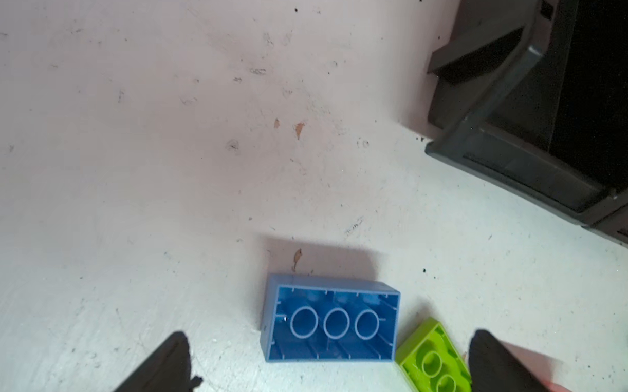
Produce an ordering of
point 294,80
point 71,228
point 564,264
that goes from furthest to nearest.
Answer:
point 564,264 → point 294,80 → point 71,228

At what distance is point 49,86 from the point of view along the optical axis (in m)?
0.151

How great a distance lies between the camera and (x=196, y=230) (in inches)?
6.75

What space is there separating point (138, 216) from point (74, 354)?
0.058 metres

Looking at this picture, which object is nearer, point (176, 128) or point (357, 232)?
point (176, 128)

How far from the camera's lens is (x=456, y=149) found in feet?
0.575

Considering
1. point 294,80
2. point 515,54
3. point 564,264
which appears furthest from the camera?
point 564,264

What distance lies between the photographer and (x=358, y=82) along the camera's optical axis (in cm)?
19.2

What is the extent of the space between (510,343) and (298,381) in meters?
0.142

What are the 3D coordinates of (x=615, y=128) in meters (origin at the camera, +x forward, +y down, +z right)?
(0.194, -0.038, 0.180)

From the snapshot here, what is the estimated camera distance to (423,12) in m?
0.203

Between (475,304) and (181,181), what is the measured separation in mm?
187

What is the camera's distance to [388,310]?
0.591ft

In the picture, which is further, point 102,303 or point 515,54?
point 102,303

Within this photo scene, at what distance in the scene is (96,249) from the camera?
16.0 centimetres

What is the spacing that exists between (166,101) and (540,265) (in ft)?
0.830

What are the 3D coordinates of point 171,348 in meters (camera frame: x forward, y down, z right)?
(0.093, 0.035, -0.035)

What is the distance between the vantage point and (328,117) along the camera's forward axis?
18.8cm

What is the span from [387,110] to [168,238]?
0.435 ft

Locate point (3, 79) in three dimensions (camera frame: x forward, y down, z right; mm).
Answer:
(146, -46, -129)

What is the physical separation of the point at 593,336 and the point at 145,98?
32.8 centimetres

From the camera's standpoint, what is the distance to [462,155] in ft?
0.584

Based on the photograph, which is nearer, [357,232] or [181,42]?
[181,42]
